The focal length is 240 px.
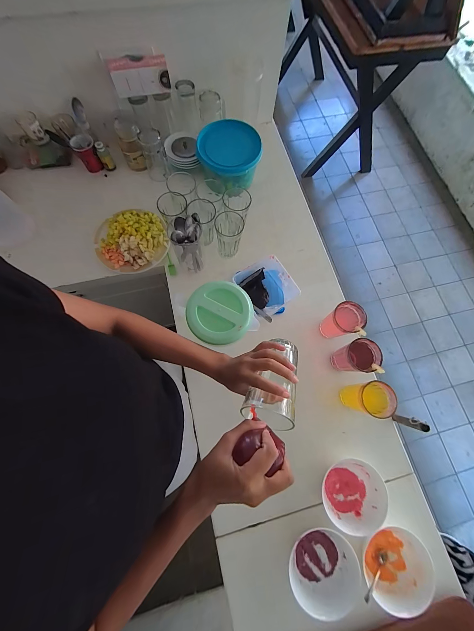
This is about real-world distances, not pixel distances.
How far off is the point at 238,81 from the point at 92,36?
1.290 feet

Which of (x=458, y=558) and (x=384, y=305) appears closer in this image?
(x=458, y=558)

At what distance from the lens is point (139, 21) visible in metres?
0.564

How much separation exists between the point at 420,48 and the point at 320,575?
2222 millimetres

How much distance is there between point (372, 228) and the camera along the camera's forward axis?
1844 mm

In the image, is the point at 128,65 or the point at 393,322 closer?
the point at 128,65

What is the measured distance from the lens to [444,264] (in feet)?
5.839

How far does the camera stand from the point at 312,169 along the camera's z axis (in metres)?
1.896

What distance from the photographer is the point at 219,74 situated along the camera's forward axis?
0.723 meters

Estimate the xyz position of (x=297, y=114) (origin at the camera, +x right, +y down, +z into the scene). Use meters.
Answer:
(0.558, -1.852, 2.191)

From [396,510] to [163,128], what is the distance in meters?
1.289

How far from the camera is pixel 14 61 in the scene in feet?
1.899

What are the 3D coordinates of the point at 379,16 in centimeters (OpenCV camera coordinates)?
(67.6, -142.6, 113.3)

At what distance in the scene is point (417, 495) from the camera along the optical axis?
598 millimetres

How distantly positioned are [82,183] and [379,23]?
1.583 metres

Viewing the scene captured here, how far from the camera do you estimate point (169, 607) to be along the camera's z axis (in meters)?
1.076

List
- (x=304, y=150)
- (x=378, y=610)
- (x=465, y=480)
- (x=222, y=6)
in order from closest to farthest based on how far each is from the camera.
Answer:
(x=378, y=610) < (x=222, y=6) < (x=465, y=480) < (x=304, y=150)

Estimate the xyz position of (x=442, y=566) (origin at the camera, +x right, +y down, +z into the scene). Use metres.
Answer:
(0.470, 0.575, 0.544)

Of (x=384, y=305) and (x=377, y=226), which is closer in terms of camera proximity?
(x=384, y=305)

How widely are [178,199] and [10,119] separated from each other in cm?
50.7

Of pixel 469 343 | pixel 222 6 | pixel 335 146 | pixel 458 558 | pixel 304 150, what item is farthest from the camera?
pixel 304 150

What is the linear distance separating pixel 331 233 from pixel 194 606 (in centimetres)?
224.6

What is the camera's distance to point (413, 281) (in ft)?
5.647
